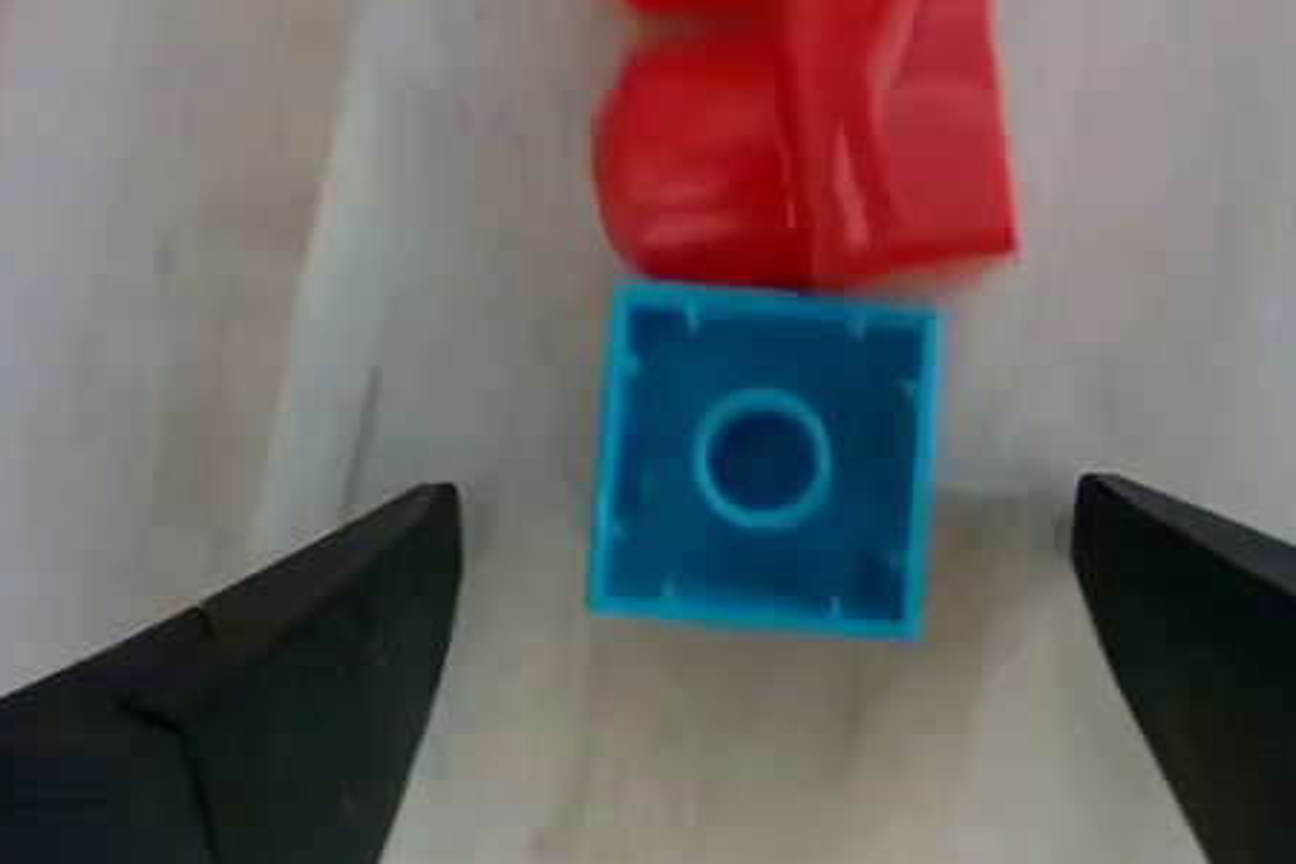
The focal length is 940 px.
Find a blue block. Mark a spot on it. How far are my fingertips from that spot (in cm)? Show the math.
Where the fingertips would meet: pixel (789, 535), depth ≈ 10.9 cm
Blue block: pixel (764, 459), depth ≈ 9.5 cm
Forward = object depth − fingertip depth = 9.5 − 10.9 = -1.4 cm
Right of the fingertips ≈ -0.4 cm
Down from the fingertips ≈ -1.0 cm
Straight-line distance = √(forward² + right² + down²) = √((-1.4)² + (-0.4)² + (-1.0)²) = 1.8 cm
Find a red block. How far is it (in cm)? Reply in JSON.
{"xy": [790, 59], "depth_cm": 8.7}
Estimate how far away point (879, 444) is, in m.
0.093
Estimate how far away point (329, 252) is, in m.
0.116
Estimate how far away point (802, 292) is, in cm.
9.3
